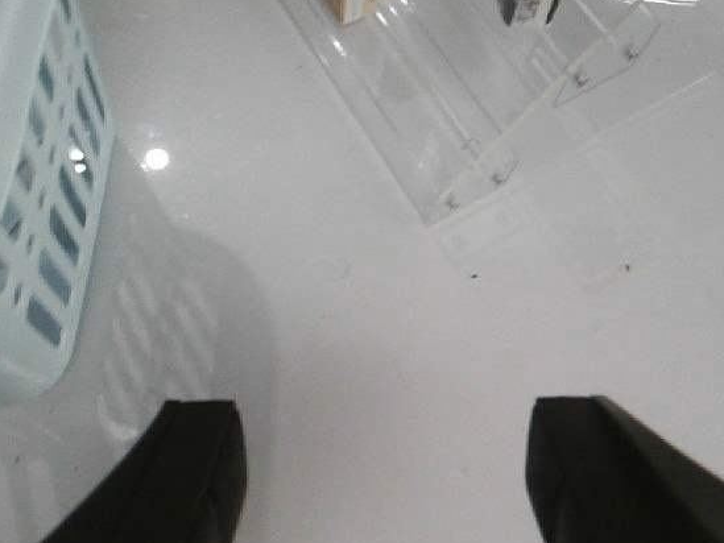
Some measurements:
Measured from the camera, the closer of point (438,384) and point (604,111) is point (438,384).
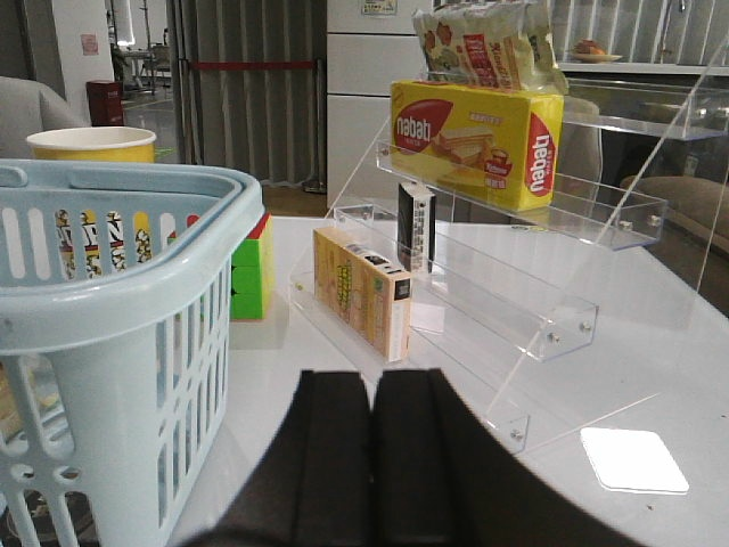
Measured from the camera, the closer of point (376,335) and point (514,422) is point (514,422).
